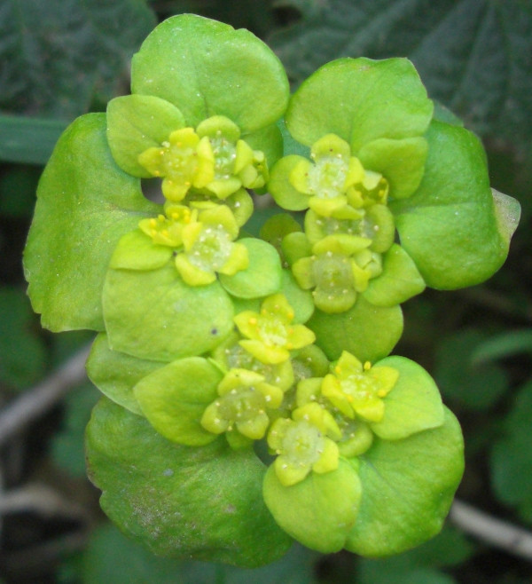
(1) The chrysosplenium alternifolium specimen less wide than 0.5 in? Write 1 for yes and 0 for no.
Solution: 0
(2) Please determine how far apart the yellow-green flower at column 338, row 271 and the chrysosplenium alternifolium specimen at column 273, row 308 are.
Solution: 0.2 in
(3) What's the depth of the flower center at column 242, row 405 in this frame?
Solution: 2.7 in
